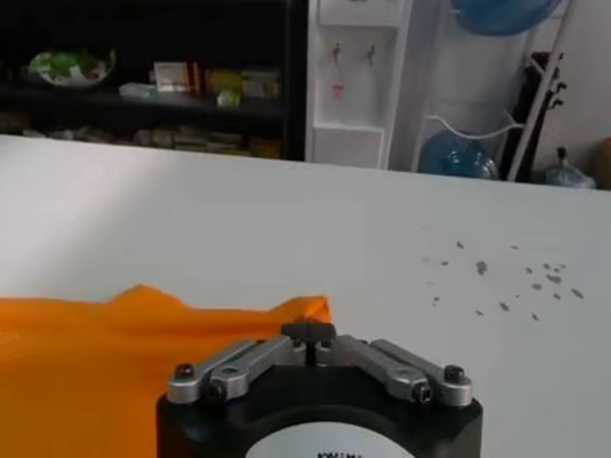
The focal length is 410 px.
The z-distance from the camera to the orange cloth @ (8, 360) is 0.26 meters.
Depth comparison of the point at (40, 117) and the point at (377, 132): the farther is the point at (40, 117).
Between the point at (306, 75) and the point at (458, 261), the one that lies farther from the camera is the point at (306, 75).
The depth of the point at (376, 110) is 1.39 meters.
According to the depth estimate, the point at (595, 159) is 1.70 meters from the camera.
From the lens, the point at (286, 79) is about 1.37 meters away.
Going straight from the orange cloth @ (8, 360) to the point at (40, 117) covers 2.10 meters.
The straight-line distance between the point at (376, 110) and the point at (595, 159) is 1.00 meters.
